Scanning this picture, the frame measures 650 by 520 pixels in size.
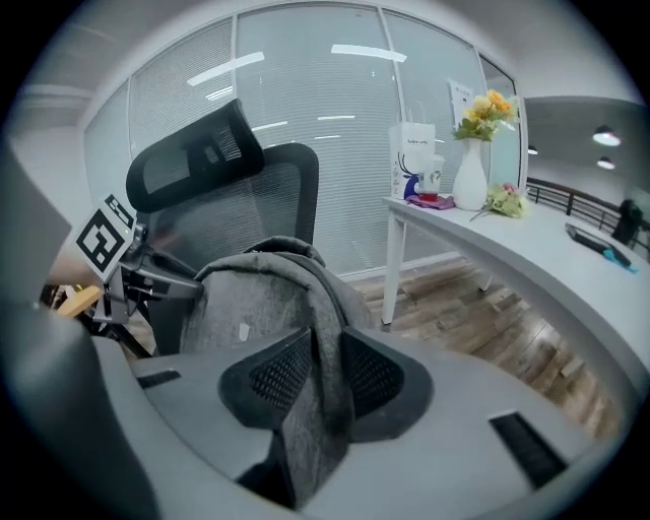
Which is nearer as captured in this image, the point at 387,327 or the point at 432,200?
the point at 432,200

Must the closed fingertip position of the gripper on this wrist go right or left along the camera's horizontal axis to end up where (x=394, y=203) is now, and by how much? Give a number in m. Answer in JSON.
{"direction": "right", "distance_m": 0.252}

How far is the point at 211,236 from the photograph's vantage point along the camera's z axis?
0.283 metres

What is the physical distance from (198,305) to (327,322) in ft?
0.708

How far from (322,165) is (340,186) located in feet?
0.617

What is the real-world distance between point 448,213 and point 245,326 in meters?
0.478

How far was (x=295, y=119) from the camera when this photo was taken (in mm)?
759

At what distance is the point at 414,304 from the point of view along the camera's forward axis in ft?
3.180

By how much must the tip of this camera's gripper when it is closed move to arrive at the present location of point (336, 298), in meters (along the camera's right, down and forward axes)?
(0.014, -0.020, 0.012)

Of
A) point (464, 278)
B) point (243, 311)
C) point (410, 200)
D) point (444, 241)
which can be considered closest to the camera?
point (243, 311)

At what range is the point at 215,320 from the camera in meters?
0.172

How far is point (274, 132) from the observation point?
2.568 ft

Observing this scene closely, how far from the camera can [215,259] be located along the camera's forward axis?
289 mm

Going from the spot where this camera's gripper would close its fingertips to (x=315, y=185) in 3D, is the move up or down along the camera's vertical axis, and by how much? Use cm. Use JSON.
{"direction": "up", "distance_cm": 18.5}

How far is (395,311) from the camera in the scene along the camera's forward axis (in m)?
0.953

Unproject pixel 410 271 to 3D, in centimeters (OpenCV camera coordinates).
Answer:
(76.6, 14.3, 131.2)

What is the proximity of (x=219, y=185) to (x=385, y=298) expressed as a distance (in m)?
0.875

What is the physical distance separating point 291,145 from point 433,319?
1126 mm

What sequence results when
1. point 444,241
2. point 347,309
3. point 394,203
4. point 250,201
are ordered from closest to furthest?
1. point 347,309
2. point 250,201
3. point 444,241
4. point 394,203

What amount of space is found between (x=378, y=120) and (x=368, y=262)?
3.573ft

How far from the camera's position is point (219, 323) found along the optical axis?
0.558ft

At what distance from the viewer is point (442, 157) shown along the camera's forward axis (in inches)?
13.59

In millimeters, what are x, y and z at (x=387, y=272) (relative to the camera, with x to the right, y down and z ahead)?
(304, 84, 750)

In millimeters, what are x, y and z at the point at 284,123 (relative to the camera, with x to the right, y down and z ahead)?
(-271, -835, 763)

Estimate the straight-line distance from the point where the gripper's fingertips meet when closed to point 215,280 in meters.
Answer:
0.173

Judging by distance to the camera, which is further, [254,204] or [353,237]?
[353,237]
